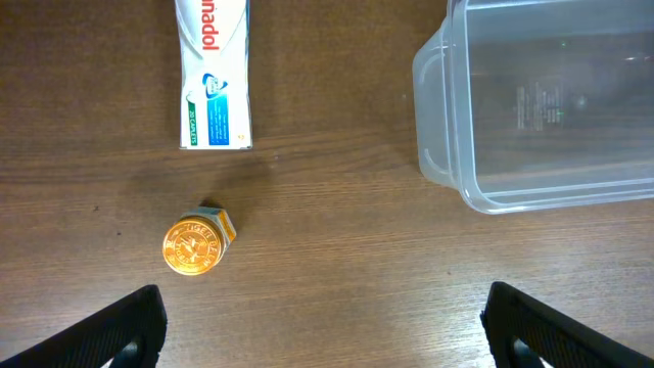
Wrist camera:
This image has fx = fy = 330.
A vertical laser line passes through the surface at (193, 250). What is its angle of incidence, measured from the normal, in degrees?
2
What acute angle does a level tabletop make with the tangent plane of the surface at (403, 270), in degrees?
0
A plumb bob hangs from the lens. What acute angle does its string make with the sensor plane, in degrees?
83
